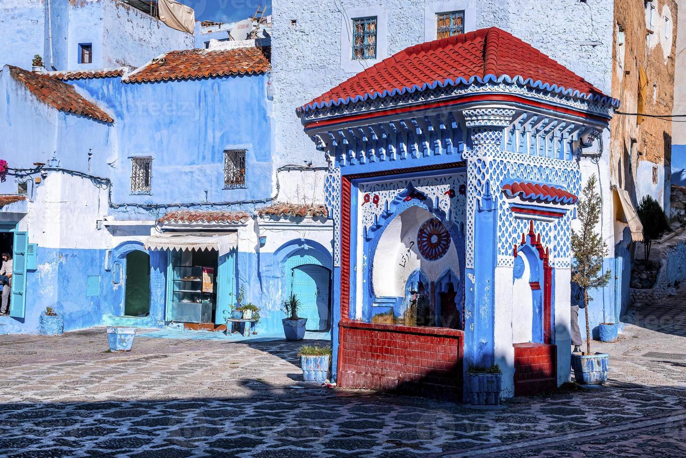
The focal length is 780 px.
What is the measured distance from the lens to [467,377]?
32.3 ft

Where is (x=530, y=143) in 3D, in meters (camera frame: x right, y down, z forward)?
(2.56, -1.17, 10.59)

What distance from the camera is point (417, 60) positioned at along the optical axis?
11.7 metres

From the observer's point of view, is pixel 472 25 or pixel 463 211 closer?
pixel 463 211

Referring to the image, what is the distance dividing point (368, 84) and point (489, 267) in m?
3.34

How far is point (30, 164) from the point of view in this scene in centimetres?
2000

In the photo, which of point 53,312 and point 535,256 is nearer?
point 535,256

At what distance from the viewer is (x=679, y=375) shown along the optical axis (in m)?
12.6

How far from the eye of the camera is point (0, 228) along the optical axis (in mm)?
20188

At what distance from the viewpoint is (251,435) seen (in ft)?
26.8

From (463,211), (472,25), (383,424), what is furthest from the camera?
(472,25)

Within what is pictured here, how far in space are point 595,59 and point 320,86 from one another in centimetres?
672

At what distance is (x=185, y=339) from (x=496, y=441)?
476 inches

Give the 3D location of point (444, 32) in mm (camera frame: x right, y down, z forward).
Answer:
(2478, -4801, 19016)

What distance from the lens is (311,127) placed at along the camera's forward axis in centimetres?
1172

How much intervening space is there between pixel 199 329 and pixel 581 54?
11.7 meters

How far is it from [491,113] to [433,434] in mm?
4033

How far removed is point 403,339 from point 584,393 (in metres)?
2.63

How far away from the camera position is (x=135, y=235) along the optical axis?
21.5 metres

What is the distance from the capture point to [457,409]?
9.66 m

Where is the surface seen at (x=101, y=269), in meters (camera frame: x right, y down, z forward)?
(-6.64, 1.13, 21.42)

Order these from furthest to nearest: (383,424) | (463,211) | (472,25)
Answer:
(472,25), (463,211), (383,424)

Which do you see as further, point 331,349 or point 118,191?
point 118,191
